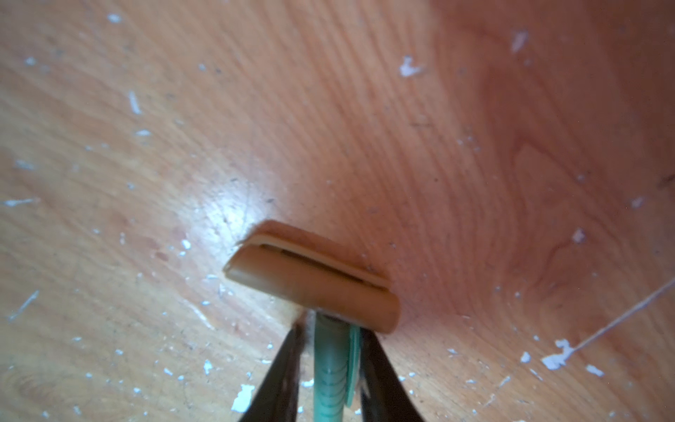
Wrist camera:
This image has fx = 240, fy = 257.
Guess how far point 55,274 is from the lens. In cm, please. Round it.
9 centimetres
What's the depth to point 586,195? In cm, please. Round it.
8 centimetres
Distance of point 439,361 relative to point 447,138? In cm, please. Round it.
9 centimetres
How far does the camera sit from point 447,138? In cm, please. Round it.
7 centimetres
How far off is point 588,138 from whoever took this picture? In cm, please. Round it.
7 centimetres
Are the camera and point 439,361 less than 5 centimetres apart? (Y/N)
N
